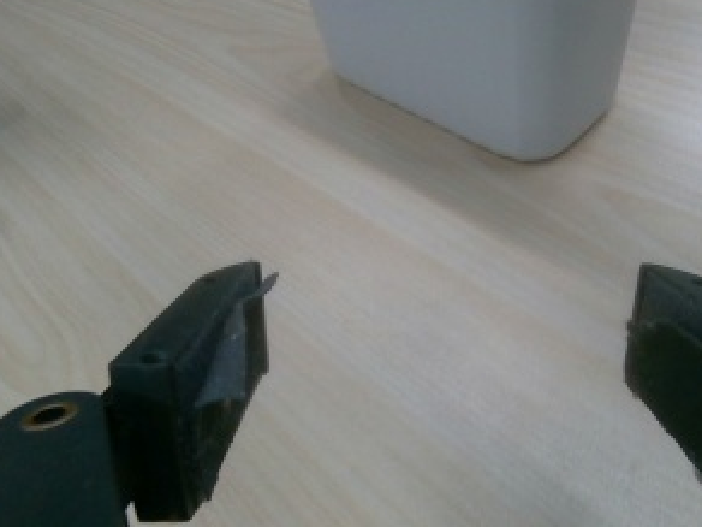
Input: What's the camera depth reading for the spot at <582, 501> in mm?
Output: Approximately 142 mm
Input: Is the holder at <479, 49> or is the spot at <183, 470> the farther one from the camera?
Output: The holder at <479, 49>
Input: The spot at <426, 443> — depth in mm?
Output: Approximately 162 mm
